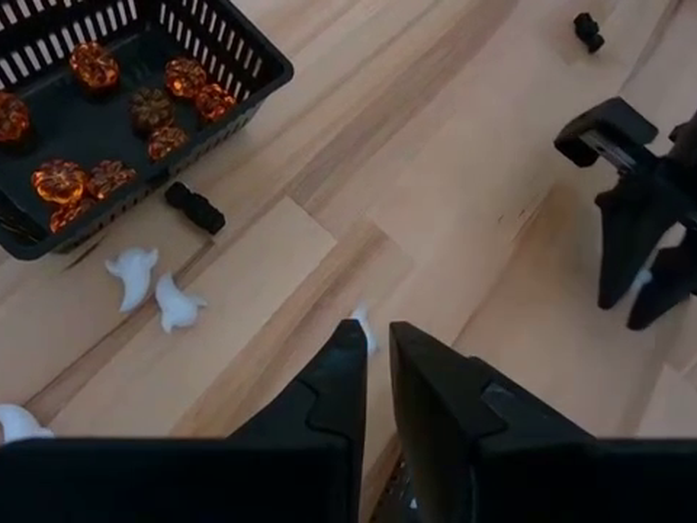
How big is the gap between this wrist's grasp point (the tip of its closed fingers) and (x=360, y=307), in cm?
16.5

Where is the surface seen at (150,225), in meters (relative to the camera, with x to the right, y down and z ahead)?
(-0.106, -0.019, 0.249)

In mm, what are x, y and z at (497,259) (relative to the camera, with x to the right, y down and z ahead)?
(100, -1, 316)

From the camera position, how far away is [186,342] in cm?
23.8

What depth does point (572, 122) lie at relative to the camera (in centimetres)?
30.3

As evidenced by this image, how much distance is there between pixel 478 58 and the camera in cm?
36.9

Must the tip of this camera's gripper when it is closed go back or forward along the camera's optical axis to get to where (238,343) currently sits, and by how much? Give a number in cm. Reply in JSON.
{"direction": "forward", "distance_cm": 13.6}

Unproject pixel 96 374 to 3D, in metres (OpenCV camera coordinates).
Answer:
(-0.120, 0.054, 0.220)

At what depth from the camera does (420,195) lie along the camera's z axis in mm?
312

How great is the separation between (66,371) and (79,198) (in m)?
0.084

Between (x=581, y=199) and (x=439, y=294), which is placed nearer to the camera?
(x=439, y=294)

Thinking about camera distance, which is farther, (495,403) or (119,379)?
(119,379)

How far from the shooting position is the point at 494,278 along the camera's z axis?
31.1 cm

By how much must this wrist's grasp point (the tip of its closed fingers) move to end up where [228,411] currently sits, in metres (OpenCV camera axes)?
(-0.069, 0.055, 0.125)

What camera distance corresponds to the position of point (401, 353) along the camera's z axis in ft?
0.305

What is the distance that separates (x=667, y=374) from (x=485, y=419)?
0.349 metres

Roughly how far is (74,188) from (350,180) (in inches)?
6.04

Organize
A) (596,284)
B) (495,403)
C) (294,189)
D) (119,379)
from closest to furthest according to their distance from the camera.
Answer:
(495,403)
(119,379)
(294,189)
(596,284)

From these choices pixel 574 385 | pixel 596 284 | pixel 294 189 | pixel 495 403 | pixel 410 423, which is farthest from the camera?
pixel 596 284

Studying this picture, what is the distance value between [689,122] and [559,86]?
11.1 cm

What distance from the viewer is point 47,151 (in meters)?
0.244

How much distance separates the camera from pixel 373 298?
279mm

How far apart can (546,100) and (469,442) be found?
381 millimetres

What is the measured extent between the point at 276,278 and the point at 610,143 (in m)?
0.216

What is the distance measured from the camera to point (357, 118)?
31.4 centimetres

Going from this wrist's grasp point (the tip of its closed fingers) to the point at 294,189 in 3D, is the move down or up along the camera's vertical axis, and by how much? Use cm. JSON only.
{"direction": "up", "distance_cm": 6.3}

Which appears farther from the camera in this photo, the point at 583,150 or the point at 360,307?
the point at 583,150
